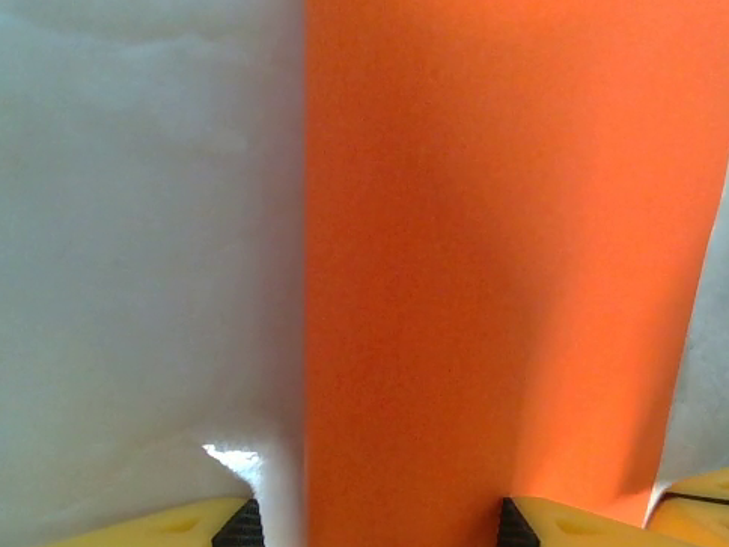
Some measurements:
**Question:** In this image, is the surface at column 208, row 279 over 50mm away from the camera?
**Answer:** yes

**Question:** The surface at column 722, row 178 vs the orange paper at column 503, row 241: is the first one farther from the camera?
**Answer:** yes

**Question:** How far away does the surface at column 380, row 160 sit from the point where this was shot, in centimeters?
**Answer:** approx. 8.1cm

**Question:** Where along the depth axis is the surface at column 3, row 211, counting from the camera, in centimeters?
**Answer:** approx. 6.6cm

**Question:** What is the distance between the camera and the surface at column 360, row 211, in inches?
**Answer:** approx. 3.2in

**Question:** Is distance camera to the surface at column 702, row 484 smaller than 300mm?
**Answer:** yes

